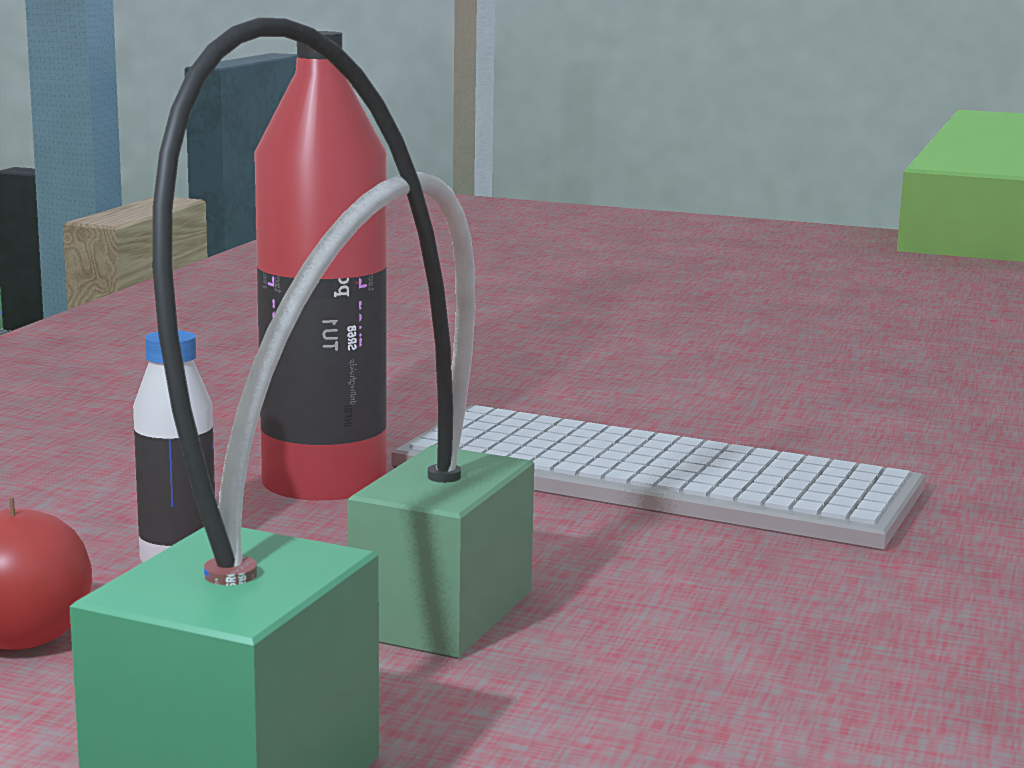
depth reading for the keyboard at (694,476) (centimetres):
117.3
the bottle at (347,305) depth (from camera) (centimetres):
112.3
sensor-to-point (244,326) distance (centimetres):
161.6
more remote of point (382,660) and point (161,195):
point (382,660)
